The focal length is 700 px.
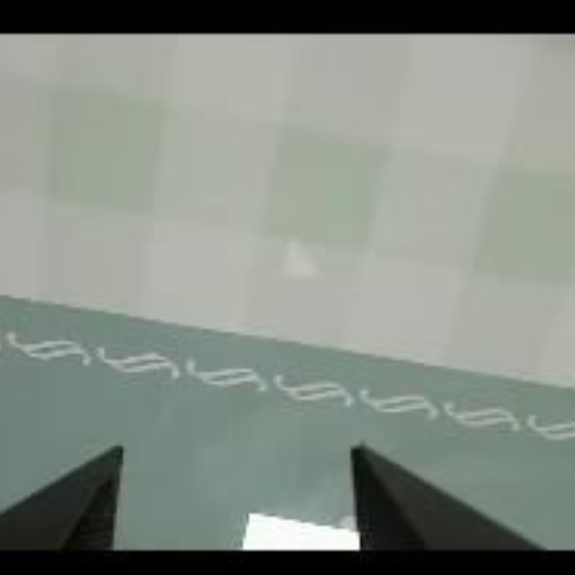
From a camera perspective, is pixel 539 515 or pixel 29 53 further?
pixel 539 515

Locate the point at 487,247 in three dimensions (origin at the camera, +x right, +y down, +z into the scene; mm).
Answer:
(75, -15, 275)

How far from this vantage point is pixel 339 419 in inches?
11.56

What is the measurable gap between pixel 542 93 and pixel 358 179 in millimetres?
69

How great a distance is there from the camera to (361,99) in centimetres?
25.4

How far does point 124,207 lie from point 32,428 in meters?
0.10

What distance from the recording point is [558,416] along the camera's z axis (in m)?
0.30

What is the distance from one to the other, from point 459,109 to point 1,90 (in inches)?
6.31

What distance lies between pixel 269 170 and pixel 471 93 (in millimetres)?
75

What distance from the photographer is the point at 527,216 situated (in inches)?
10.72

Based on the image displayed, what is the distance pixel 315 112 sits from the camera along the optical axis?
9.98 inches

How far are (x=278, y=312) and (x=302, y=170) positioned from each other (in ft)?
0.18

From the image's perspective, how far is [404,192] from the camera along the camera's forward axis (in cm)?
26.5

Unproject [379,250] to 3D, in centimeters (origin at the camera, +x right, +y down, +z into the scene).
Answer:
(3.5, -1.4, 27.2)

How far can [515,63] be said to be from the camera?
25.5 cm

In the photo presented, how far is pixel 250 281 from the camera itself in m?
0.27

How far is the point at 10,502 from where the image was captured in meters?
0.29

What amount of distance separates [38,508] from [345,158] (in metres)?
0.17

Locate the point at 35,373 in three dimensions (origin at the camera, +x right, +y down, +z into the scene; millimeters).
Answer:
(-102, 35, 278)
